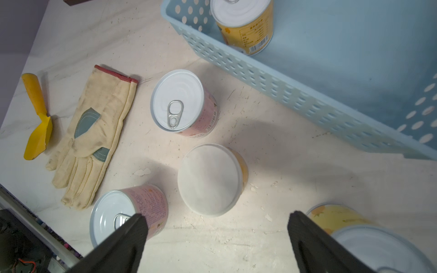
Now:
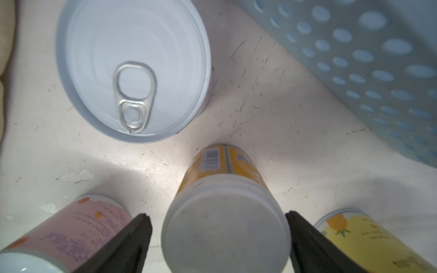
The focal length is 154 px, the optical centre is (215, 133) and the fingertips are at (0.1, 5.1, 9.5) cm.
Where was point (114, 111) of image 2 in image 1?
[166, 120]
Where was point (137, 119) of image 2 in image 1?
[174, 122]
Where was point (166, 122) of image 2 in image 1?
[185, 123]
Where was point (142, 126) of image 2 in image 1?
[176, 125]
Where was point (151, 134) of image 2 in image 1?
[179, 129]
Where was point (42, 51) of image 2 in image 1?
[140, 107]
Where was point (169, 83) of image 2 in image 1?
[188, 106]
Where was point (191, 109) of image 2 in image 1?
[195, 116]
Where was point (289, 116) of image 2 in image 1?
[266, 128]
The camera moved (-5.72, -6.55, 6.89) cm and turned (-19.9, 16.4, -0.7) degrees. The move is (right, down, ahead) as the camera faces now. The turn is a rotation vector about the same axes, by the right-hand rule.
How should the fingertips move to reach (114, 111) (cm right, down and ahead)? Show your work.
Match in image 1: (166, 120)
Lens distortion: small
Corrected for the turn = (166, 120) rotated by (19.9, -16.4, 0.7) degrees = (102, 53)
Parallax in y = 53 − 111 = -58 px
Pixels from centre = 53 − 133 = -80 px
Depth = (focal length × move down − pixels from centre × move ahead) ÷ parallax = (154 × (-6.55) − (-80) × 6.89) ÷ (-58) = (-1008.7 − (-551.2)) ÷ (-58) = -457.5 ÷ (-58) = 7.9 cm
Right of the camera = (x − centre x) × depth ÷ focal length = (114 − 215) × 7.9 ÷ 154 = -5.2 cm
Down from the camera = (y − centre y) × depth ÷ focal length = (111 − 133) × 7.9 ÷ 154 = -1.1 cm
From the fingertips = (right, down, depth) − fingertips = (-5.2, -1.1, 7.9) − (0.1, 5.1, 9.5) = (-5.3, -6.2, -1.6) cm
Between the fingers? no
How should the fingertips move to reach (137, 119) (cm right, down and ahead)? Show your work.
Match in image 1: (174, 122)
Lens distortion: small
Corrected for the turn = (174, 122) rotated by (19.9, -16.4, 0.7) degrees = (114, 57)
Parallax in y = 57 − 119 = -62 px
Pixels from centre = 57 − 133 = -76 px
Depth = (focal length × move down − pixels from centre × move ahead) ÷ parallax = (154 × (-6.55) − (-76) × 6.89) ÷ (-62) = (-1008.7 − (-523.64)) ÷ (-62) = -485.06 ÷ (-62) = 7.8 cm
Right of the camera = (x − centre x) × depth ÷ focal length = (137 − 215) × 7.8 ÷ 154 = -4.0 cm
Down from the camera = (y − centre y) × depth ÷ focal length = (119 − 133) × 7.8 ÷ 154 = -0.7 cm
From the fingertips = (right, down, depth) − fingertips = (-4.0, -0.7, 7.8) − (0.1, 5.1, 9.5) = (-4.1, -5.8, -1.7) cm
Between the fingers? no
